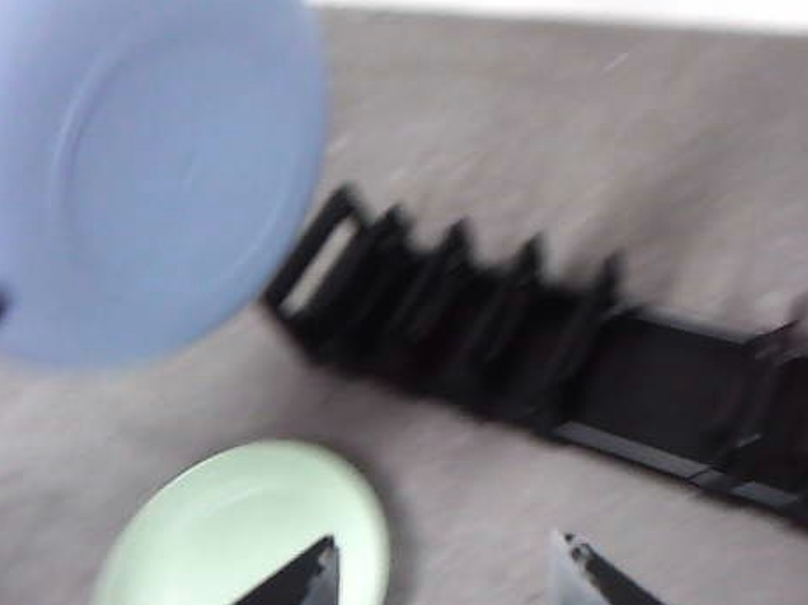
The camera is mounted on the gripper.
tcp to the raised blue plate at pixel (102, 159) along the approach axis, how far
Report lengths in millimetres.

182 mm

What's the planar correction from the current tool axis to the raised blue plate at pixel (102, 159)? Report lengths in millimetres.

Left by 127 mm / up by 50 mm

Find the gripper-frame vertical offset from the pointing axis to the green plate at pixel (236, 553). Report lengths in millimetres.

Down by 221 mm

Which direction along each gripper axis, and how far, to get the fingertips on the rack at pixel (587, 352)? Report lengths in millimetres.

Right by 87 mm / down by 90 mm / forward by 395 mm

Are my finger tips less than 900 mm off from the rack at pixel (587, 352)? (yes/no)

Yes

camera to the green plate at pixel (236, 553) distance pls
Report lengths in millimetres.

544 mm

